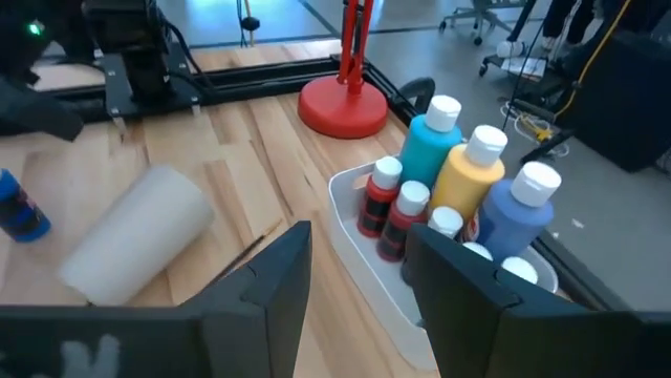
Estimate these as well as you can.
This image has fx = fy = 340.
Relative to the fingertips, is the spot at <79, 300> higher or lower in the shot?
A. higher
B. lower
B

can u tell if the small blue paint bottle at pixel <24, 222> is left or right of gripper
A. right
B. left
B

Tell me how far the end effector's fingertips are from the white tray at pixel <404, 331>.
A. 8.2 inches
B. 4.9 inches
A

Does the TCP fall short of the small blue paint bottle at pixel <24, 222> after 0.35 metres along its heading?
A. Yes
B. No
B

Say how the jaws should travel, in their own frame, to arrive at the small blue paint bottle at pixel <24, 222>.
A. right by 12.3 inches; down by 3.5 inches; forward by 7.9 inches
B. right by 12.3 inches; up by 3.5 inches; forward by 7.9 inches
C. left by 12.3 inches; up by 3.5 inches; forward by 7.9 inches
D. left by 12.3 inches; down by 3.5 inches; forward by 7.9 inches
D

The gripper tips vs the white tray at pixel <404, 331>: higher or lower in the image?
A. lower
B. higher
B

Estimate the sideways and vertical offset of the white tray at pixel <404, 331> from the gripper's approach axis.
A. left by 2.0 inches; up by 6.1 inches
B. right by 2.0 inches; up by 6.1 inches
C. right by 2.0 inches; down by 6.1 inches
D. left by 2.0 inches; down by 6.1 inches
C

